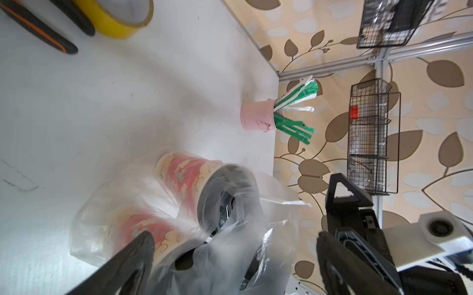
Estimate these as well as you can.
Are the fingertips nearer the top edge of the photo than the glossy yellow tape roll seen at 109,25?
No.
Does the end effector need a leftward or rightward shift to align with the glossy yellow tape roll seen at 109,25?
Left.
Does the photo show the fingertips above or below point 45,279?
Above.
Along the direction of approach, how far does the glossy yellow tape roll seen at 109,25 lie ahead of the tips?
19.8cm.
